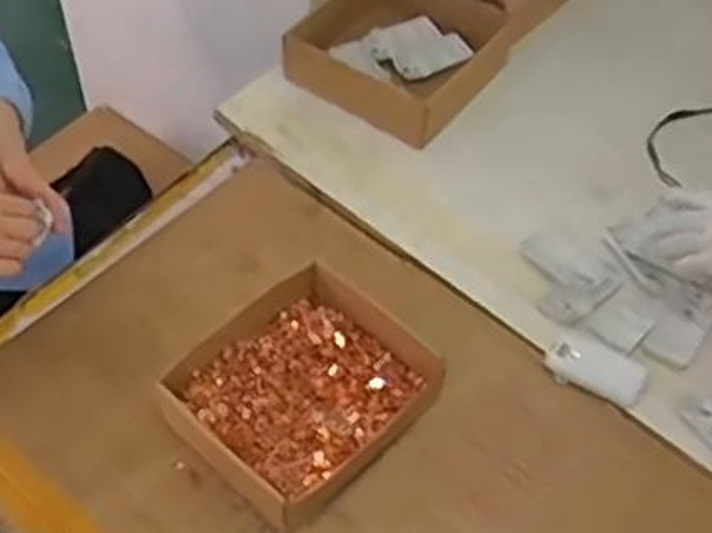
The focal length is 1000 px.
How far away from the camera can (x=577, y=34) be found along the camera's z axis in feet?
3.91

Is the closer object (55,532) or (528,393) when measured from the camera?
(55,532)

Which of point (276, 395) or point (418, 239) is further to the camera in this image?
point (418, 239)

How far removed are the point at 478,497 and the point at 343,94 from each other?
481 mm

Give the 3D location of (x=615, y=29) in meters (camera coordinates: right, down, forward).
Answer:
(0.297, -0.272, 1.205)

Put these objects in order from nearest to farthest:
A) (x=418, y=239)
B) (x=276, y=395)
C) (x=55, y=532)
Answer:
(x=55, y=532) < (x=276, y=395) < (x=418, y=239)

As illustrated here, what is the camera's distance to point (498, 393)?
3.071 ft

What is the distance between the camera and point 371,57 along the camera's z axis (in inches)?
46.84

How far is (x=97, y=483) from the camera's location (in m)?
0.86

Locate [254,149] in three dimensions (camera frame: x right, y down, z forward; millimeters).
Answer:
(-114, -129, 1119)

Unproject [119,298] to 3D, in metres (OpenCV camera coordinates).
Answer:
(-0.239, 0.033, 0.991)

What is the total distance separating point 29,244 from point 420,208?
1.328ft

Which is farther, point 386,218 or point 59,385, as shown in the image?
point 386,218

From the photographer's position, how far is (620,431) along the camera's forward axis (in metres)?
0.92

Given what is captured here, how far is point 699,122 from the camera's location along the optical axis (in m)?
1.11

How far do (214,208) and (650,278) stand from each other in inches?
17.77

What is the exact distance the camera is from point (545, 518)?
0.86 m

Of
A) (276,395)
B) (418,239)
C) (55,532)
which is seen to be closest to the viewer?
(55,532)

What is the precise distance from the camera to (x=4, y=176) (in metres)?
0.93

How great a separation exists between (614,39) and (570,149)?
5.82 inches

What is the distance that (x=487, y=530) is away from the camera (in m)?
0.86

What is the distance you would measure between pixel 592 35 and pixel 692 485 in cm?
54.7

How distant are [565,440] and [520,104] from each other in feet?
1.36
